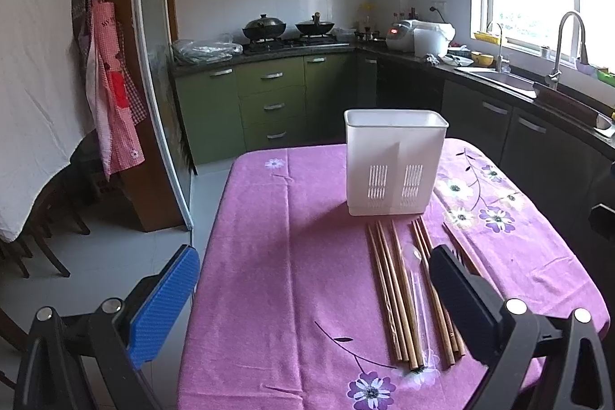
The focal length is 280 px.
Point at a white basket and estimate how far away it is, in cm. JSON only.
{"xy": [394, 147], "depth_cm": 36.9}
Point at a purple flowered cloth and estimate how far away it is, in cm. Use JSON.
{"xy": [289, 366], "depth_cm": 23.8}
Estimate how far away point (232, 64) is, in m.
1.668
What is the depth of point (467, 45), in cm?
150.7
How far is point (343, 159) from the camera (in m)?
0.606
